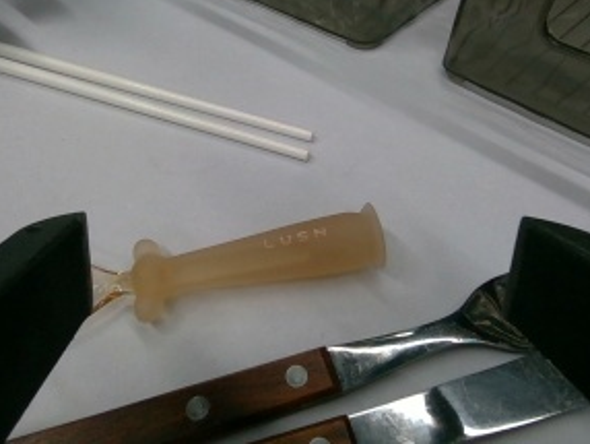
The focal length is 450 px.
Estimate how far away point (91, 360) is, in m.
0.134
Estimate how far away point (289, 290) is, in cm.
14.3
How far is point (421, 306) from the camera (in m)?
0.135
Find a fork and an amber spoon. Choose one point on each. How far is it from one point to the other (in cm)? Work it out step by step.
Fork: at (390, 345), depth ≈ 12.6 cm
Amber spoon: at (258, 252), depth ≈ 13.8 cm
Gap across the image ≈ 4.4 cm
Depth gap = 13.8 - 12.6 = 1.2 cm
Straight-line distance = √(gap across the image² + depth gap²) = √(4.4² + 1.2²) = 4.6 cm
